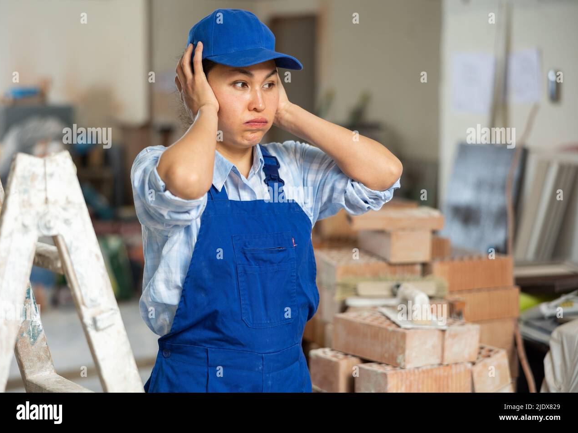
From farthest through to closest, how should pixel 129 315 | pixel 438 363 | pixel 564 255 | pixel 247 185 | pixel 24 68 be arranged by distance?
pixel 24 68 → pixel 129 315 → pixel 564 255 → pixel 438 363 → pixel 247 185

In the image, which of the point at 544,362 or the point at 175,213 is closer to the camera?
the point at 175,213

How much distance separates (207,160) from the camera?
149 centimetres

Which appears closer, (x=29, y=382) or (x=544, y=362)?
(x=29, y=382)

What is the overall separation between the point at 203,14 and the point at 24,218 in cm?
655

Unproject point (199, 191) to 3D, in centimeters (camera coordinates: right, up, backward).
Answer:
(-20, 5, -146)

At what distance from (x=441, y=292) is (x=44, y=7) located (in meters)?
6.62

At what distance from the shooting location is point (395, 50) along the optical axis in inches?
276

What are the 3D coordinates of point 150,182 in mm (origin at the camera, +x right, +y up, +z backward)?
(-306, 75, -1477)

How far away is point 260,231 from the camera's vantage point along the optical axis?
168 cm

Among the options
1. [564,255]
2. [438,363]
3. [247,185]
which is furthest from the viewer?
[564,255]

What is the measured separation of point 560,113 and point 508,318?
8.09ft

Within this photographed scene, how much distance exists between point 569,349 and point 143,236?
5.77 ft

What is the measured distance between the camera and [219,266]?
64.1 inches

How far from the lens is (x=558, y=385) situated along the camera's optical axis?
259 cm

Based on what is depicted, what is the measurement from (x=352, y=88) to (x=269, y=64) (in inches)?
235

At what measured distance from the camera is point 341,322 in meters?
2.56

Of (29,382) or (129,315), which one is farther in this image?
(129,315)

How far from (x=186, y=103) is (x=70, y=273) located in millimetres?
627

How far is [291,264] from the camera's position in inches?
67.6

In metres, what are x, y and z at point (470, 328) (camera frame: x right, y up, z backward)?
(0.66, -0.40, -2.40)

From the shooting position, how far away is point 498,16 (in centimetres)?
536

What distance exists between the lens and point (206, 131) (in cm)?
153
